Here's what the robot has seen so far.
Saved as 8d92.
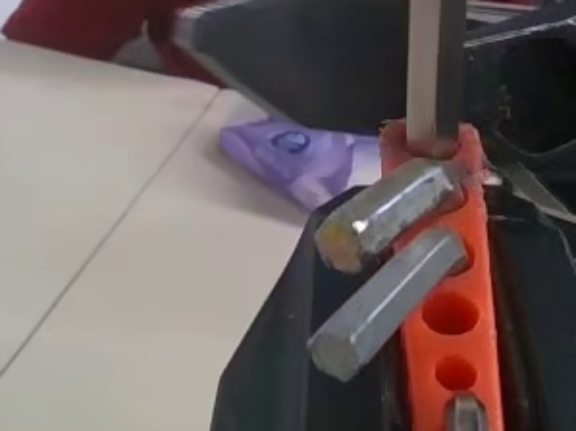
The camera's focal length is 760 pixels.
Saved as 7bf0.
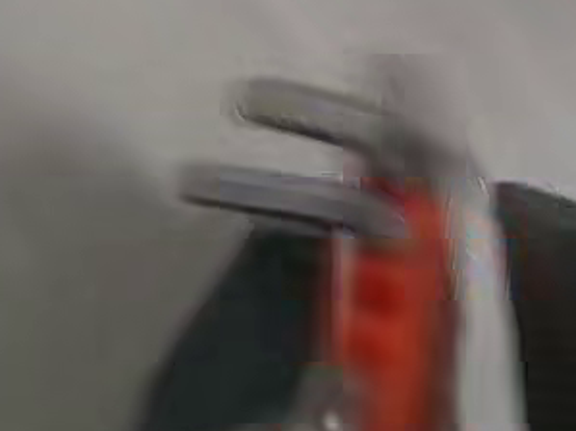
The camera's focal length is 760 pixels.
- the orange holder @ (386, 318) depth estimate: 7.3 centimetres
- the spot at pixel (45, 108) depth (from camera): 9.9 centimetres
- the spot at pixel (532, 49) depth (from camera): 19.3 centimetres
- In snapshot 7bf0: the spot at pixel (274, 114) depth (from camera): 8.6 centimetres
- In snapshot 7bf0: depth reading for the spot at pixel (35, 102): 9.9 centimetres
